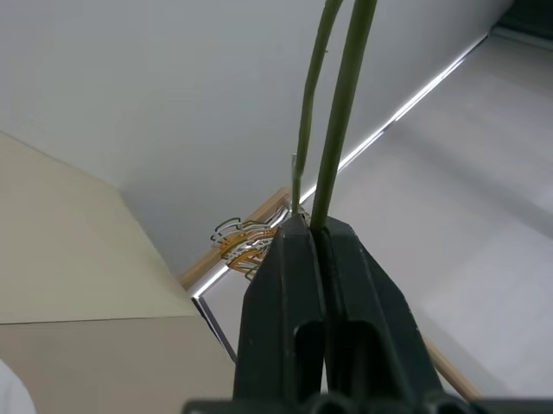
Query: Estimate the real-world distance between the spot at (10, 341) and the spot at (416, 335). (Unit: millimetres) A rough figure will do.
Result: Somewhere around 360mm.
Query: How far back from the lens is the spot at (10, 341), in millimetres? A rough figure will do.
Result: I'd estimate 293mm.
Query: Which is further off, the spot at (162, 178) or the spot at (416, 335)?
Result: I think the spot at (162, 178).
Query: Taking 34mm as the threshold, is the spot at (357, 53) beyond it from the camera? Write 1 for yes and 0 for no.
Result: 1
